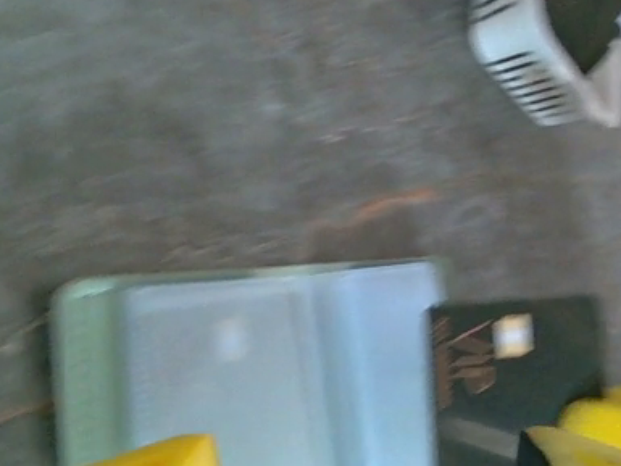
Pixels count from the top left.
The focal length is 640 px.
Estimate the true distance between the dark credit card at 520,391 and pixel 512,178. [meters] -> I'd say 0.168 m.
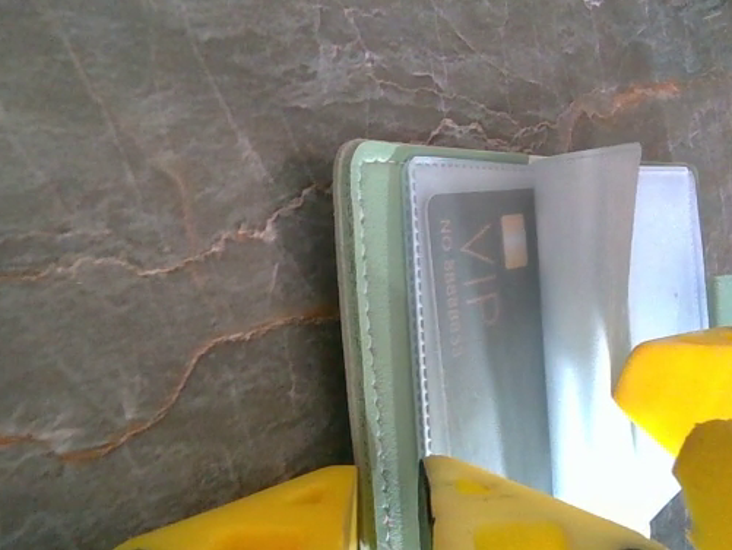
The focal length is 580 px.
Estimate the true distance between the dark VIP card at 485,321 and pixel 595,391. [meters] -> I'd say 0.042 m.
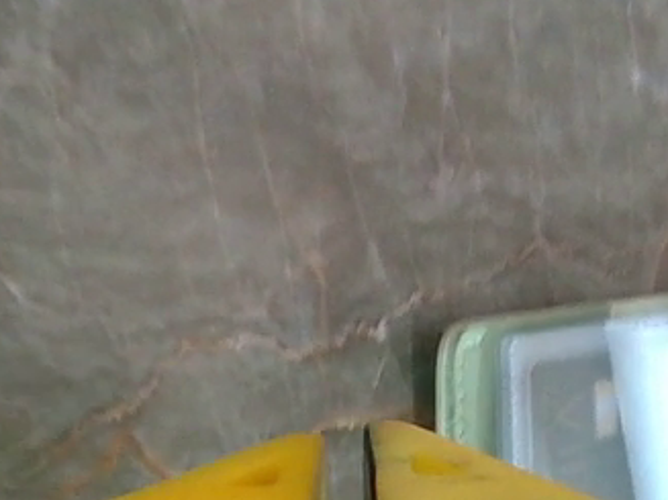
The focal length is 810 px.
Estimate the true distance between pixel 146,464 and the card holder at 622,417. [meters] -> I'd say 0.100 m.
